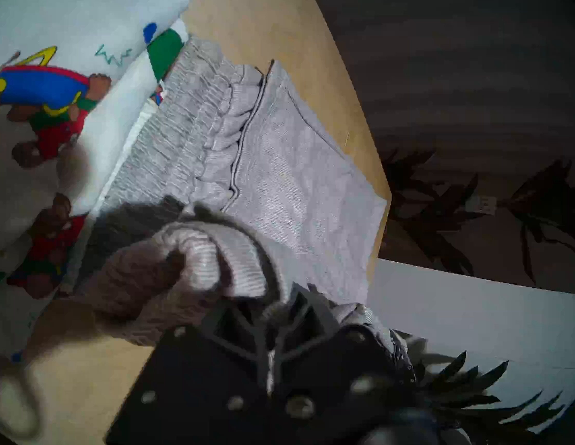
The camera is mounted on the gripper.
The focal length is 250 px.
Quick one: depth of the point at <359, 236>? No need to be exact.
46 centimetres.
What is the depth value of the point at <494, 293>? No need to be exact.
64 centimetres.
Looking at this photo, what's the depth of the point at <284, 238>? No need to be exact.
25 centimetres.
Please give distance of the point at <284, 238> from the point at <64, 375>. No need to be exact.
20 centimetres.
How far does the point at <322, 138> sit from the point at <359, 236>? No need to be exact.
23 centimetres.
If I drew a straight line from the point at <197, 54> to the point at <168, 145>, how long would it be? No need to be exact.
7 centimetres.
